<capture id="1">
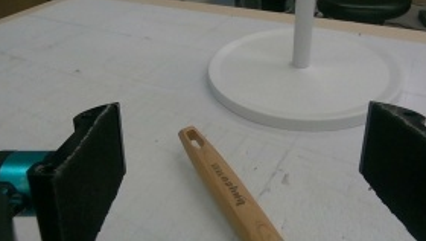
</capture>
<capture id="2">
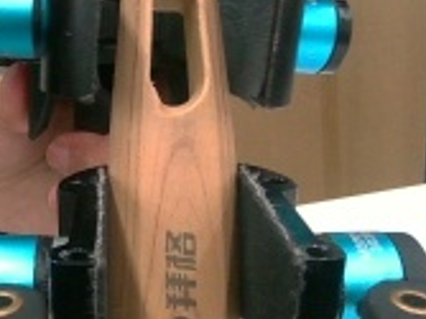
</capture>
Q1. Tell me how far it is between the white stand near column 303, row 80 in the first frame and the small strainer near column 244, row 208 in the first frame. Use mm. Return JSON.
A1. {"value_mm": 184}

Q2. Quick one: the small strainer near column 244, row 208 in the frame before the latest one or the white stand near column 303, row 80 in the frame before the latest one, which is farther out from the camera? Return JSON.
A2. {"value": "white stand"}

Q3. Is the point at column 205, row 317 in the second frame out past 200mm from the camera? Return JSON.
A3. {"value": false}

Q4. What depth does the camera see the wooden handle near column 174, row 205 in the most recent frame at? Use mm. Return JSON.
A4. {"value_mm": 92}

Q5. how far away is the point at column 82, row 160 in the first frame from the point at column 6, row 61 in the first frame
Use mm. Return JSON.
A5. {"value_mm": 484}

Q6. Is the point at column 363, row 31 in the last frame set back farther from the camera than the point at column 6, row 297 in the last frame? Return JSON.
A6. {"value": true}

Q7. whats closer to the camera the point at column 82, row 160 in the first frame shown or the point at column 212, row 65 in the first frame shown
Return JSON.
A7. {"value": "point at column 82, row 160 in the first frame shown"}

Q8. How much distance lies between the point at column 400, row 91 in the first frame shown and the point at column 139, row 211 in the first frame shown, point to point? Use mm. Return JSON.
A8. {"value_mm": 265}

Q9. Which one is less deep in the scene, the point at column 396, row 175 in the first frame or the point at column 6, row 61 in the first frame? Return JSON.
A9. {"value": "point at column 396, row 175 in the first frame"}

